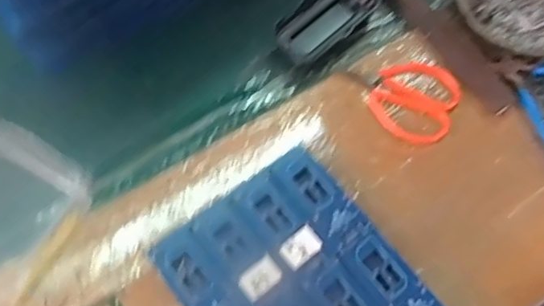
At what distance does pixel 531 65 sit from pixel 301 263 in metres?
0.30

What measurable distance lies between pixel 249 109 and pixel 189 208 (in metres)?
0.12

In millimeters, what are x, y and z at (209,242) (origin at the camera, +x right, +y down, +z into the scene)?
(-51, 73, 459)

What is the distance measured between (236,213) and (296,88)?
0.14 meters

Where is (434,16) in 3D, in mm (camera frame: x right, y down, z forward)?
(156, -131, 564)

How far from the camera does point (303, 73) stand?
54.8 centimetres

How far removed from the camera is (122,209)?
48.4 cm

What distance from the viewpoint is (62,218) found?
48.0cm

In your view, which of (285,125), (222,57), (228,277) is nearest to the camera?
(228,277)

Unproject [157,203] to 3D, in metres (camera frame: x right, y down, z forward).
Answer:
(-0.098, 0.043, 0.483)

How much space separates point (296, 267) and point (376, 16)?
28.6cm

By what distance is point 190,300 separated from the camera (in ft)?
1.45

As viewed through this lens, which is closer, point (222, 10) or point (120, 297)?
point (120, 297)

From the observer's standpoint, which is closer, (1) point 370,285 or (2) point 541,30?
(1) point 370,285

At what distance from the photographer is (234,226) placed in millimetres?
463

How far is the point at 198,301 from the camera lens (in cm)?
44.3

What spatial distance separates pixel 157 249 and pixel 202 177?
0.07 meters

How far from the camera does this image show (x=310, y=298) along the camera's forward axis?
1.460 ft

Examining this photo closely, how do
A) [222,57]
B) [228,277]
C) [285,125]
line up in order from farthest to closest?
1. [222,57]
2. [285,125]
3. [228,277]

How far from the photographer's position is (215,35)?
0.58 metres

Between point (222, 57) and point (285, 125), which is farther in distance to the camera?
point (222, 57)

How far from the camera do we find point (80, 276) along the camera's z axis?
0.46 m

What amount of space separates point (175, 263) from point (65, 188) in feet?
0.40
